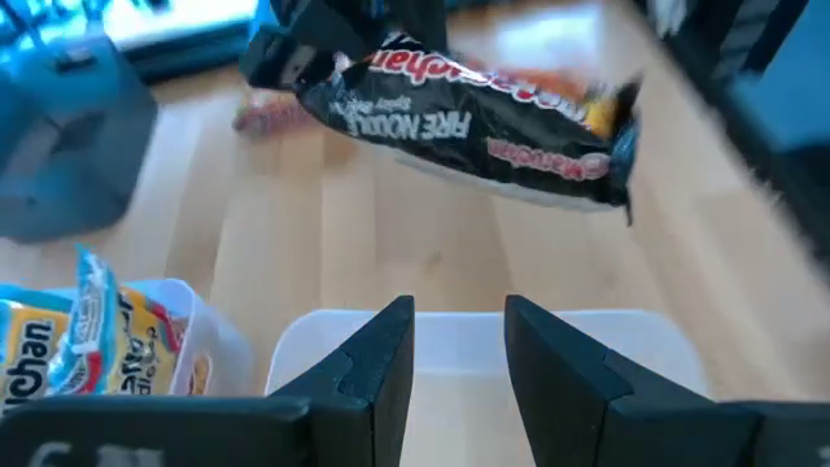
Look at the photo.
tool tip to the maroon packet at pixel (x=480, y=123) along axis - 3.1 in
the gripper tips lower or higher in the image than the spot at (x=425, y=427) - higher
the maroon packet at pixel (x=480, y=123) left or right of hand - right
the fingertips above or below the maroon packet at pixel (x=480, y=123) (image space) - below
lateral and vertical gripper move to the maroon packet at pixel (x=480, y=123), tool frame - 0.6 in right; 1.6 in up
